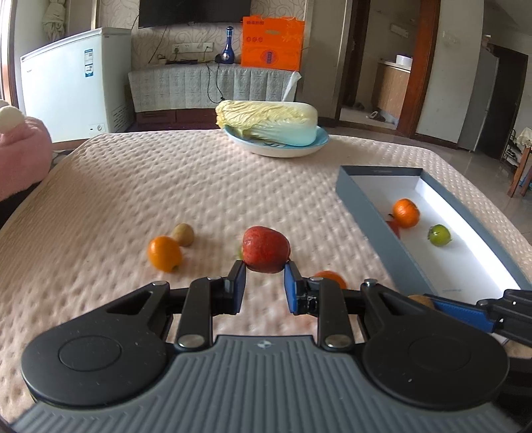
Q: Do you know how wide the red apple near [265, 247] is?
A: 3.0 cm
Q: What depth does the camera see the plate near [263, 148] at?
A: 40.1 cm
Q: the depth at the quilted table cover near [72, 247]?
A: 21.5 cm
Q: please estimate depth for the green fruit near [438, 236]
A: 25.4 cm
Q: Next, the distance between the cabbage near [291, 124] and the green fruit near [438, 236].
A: 30.3 cm
